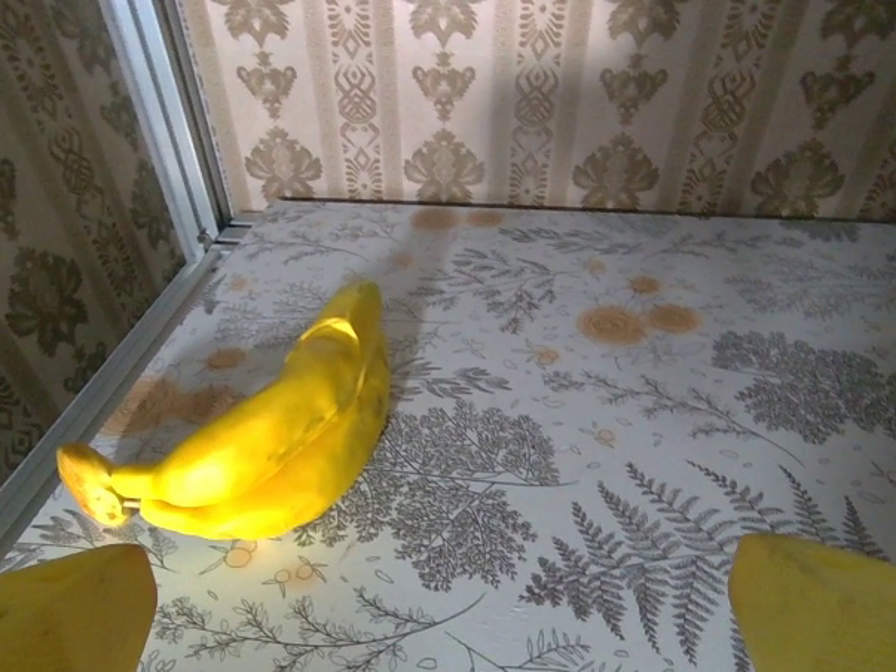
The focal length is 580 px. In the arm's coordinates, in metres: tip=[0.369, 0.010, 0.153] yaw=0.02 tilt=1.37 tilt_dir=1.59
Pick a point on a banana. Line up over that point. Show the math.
Banana: pixel (248, 431)
Going straight down, the gripper lands: below the picture
Offset right in the picture ≈ -0.072 m
Offset up in the picture ≈ 0.102 m
Picture right, in the arm's axes = (cos(yaw), sin(yaw)) = (cos(0.02), sin(0.02)) = (1.000, 0.020)
Picture up, in the arm's axes = (-sin(yaw), cos(yaw)) = (-0.020, 1.000)
Move = offset right × picture right + offset up × picture up = -0.072 × (1.000, 0.020) + 0.102 × (-0.020, 1.000) = (-0.074, 0.101) m
Target = tip + move = (0.369, 0.010) + (-0.074, 0.101) = (0.295, 0.111) m
Length of the move = √((-0.074)² + 0.101²) = 0.125 m
Lined up to begin with (within 0.02 m)? 0.125 ≥ 0.02, so no
